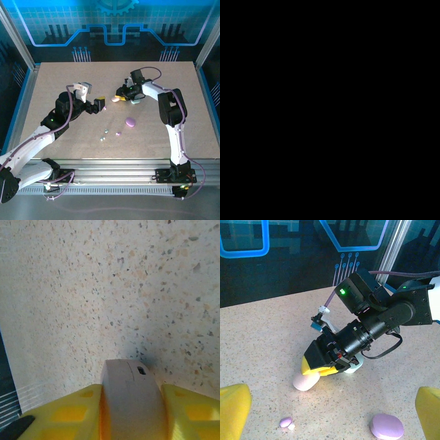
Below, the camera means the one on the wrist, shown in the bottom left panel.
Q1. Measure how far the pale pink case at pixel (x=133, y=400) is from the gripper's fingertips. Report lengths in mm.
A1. I'd put it at 15 mm.

